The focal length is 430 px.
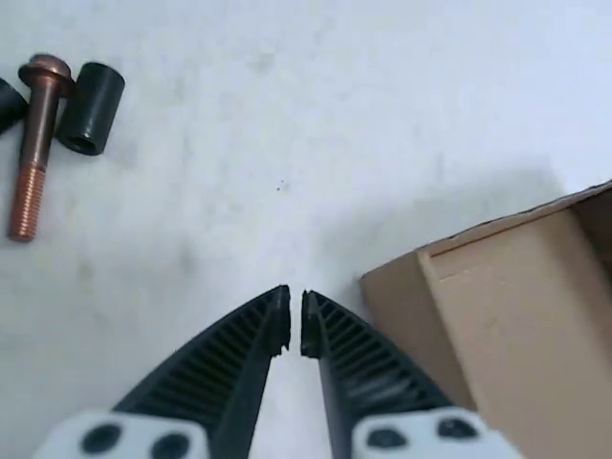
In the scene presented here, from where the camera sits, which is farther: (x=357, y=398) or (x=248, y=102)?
(x=248, y=102)

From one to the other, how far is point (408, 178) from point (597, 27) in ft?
0.676

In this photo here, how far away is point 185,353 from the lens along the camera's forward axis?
9.9 cm

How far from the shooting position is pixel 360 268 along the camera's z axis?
0.635ft

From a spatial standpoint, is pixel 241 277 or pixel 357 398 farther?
pixel 241 277

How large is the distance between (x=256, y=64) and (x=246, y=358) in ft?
0.502

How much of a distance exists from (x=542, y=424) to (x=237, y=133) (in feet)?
0.633

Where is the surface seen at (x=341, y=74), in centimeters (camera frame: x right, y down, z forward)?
(1.4, -8.0, 22.0)

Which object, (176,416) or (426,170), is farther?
(426,170)

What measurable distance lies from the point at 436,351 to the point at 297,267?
66 millimetres

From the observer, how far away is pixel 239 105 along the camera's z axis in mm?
198

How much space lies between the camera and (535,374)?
0.674ft

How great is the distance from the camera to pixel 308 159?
0.201 metres

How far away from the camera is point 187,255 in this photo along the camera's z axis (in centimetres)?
17.3

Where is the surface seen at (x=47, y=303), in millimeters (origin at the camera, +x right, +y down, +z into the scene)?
(-95, 26, 154)

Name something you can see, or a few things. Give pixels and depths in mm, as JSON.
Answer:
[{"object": "bolt", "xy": [37, 143], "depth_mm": 160}, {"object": "cardboard box", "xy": [516, 316], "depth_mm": 211}, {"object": "sleeve", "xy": [91, 107], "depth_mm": 167}]

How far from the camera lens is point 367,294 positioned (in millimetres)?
188

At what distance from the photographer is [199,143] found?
0.187 meters
